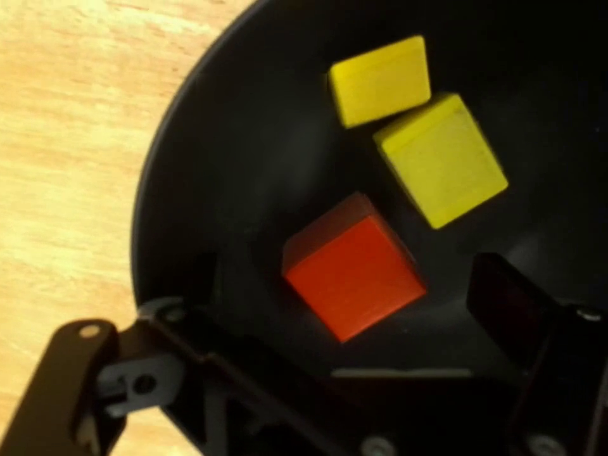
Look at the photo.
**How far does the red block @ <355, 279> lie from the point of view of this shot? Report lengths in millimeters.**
151 mm

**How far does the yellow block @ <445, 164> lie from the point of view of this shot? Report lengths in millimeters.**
151 mm

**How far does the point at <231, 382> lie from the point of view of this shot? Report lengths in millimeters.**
86 mm

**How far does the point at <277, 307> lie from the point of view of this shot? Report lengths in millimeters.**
173 mm

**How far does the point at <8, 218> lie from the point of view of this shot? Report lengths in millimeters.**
186 mm

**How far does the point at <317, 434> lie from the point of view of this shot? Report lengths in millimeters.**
71 mm

